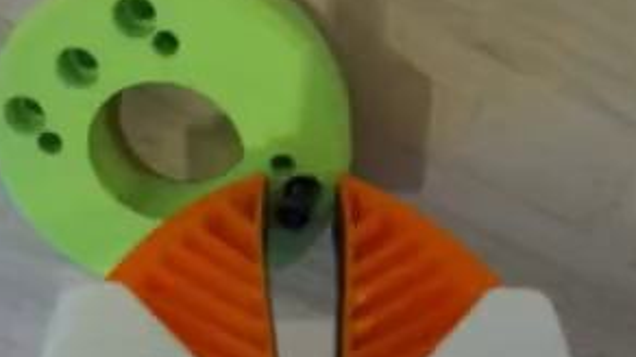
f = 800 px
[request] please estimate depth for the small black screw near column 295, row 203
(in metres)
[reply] 0.207 m
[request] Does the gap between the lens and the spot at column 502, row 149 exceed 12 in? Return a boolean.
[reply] false
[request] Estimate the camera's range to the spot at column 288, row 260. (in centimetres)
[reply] 21.2 cm
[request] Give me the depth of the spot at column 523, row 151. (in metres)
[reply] 0.211 m
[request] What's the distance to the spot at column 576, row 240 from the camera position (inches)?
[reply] 8.8 in
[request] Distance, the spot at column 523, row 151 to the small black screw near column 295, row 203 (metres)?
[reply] 0.061 m
